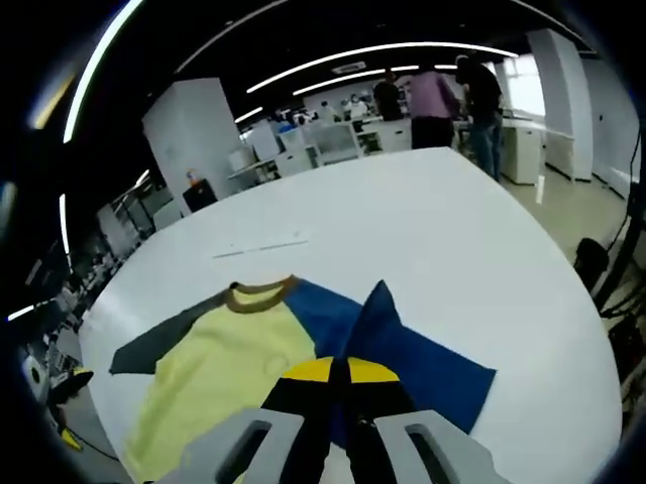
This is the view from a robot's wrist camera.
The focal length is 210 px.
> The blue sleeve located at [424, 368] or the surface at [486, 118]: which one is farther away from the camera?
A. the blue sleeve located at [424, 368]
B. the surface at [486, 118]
B. the surface at [486, 118]
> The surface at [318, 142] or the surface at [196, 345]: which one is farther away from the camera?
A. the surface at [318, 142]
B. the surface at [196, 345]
A. the surface at [318, 142]
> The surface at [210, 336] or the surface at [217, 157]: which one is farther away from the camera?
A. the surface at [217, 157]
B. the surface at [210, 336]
A. the surface at [217, 157]
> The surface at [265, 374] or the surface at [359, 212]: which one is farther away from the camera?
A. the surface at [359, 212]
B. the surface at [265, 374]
A. the surface at [359, 212]
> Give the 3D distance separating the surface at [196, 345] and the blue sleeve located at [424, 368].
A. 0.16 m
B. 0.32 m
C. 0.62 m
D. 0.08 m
B. 0.32 m
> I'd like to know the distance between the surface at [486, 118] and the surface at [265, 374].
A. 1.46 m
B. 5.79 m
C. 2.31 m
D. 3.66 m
C. 2.31 m
